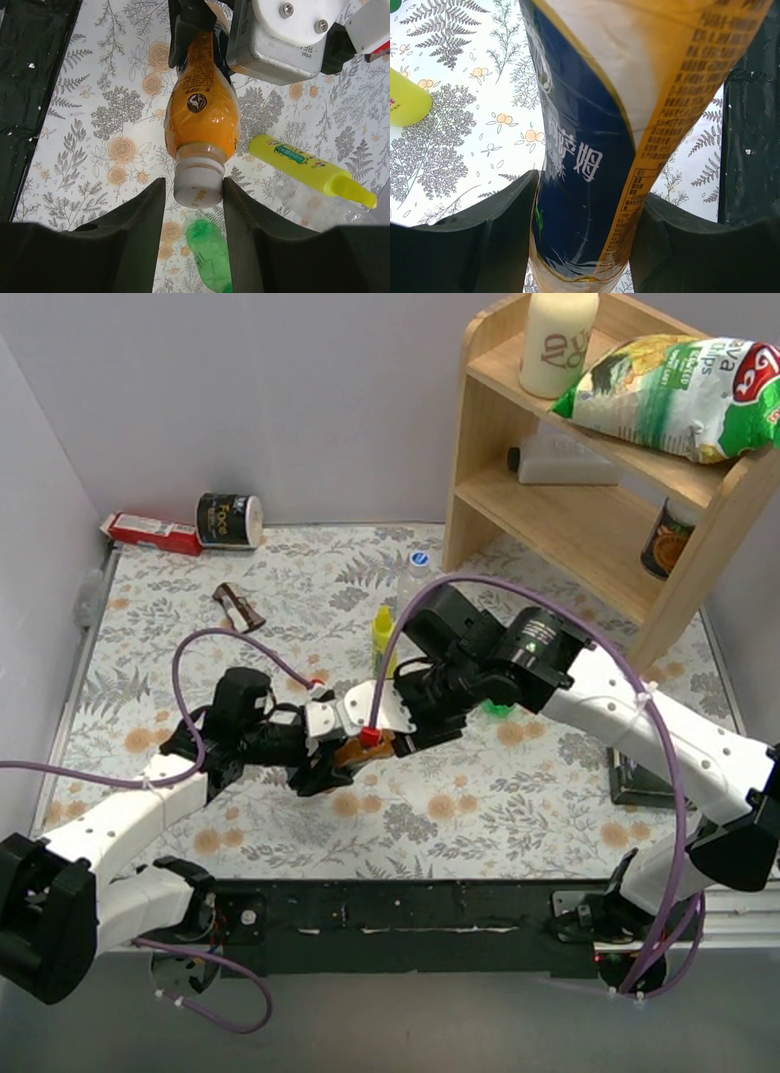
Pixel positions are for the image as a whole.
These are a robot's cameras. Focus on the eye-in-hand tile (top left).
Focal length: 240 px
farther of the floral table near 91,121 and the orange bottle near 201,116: the floral table
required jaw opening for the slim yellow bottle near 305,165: 1.5 inches
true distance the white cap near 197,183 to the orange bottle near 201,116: 1.7 inches
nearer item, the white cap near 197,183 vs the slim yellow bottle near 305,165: the white cap
